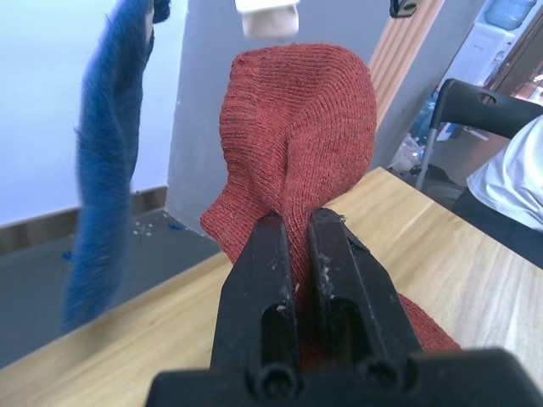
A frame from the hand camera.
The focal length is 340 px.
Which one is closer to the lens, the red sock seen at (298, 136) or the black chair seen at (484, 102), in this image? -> The red sock
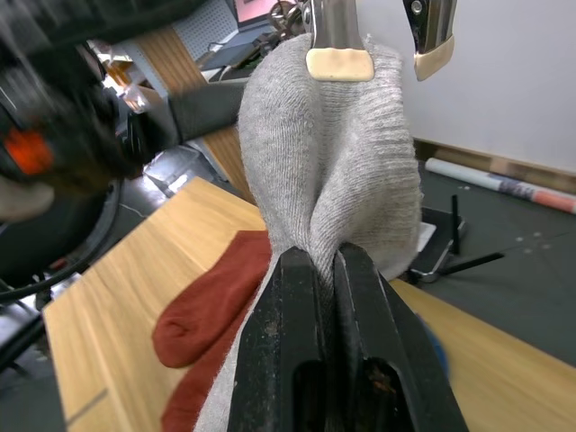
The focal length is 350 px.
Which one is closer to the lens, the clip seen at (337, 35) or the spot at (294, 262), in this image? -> The spot at (294, 262)
